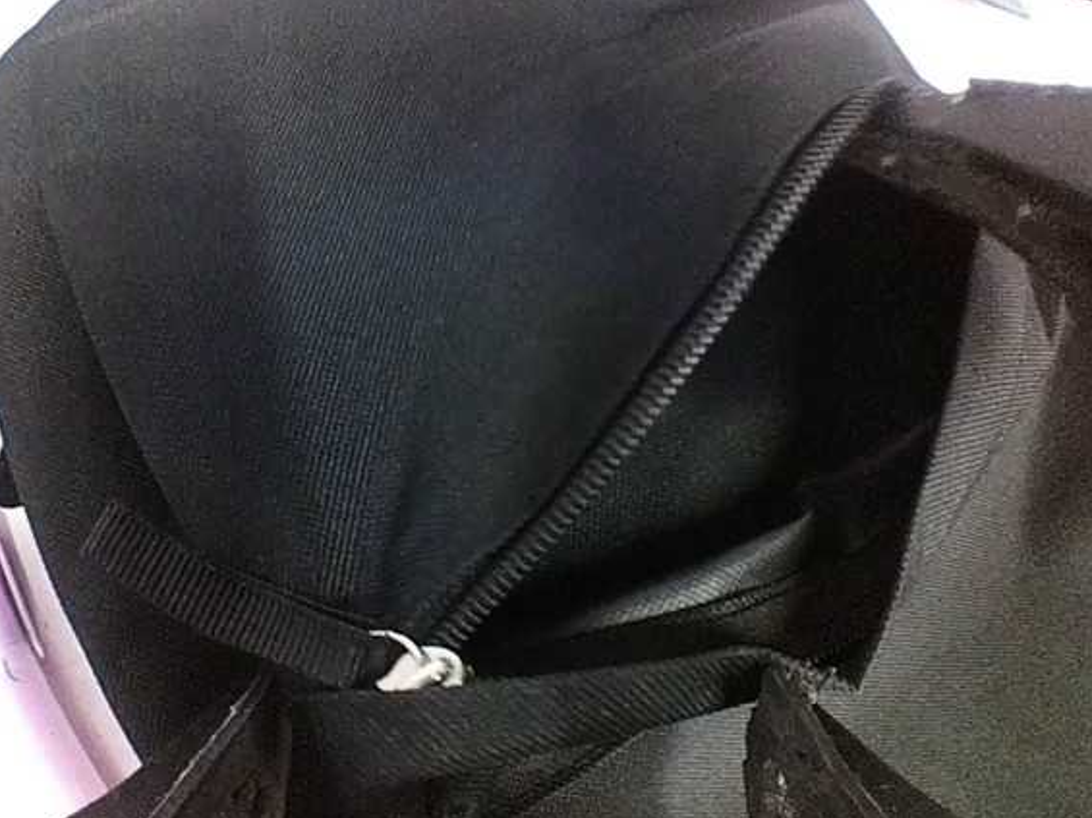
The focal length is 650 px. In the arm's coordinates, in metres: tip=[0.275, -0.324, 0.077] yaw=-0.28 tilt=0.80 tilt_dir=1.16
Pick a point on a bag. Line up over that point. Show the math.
Bag: pixel (536, 364)
Going straight down, the gripper lands at: (561, 751)
Gap right in the image ≈ -0.005 m
Gap up in the image ≈ 0.063 m
Image right, in the arm's axes = (cos(yaw), sin(yaw)) = (cos(-0.28), sin(-0.28)) = (0.961, -0.276)
Image up, in the arm's axes = (-sin(yaw), cos(yaw)) = (0.276, 0.961)
Move = gap right × image right + gap up × image up = -0.005 × (0.961, -0.276) + 0.063 × (0.276, 0.961) = (0.013, 0.062) m
Target = tip + move = (0.275, -0.324) + (0.013, 0.062) = (0.288, -0.262) m
Distance to move = √(0.013² + 0.062²) = 0.063 m
Already lined up (within 0.02 m)? 0.063 ≥ 0.02, so no
